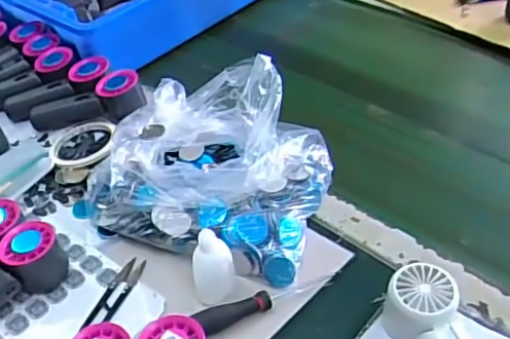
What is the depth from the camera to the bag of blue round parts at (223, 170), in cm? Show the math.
Opposite edges: (119, 122), (328, 191)
True span across the view ≈ 23.6 cm
Apparent span = √((328 − 119)² + (191 − 122)²) = 220 px
Focal length ≈ 600 px
Distance = focal length × true span / apparent span = 600 × 23.6 / 220 = 64.4 cm
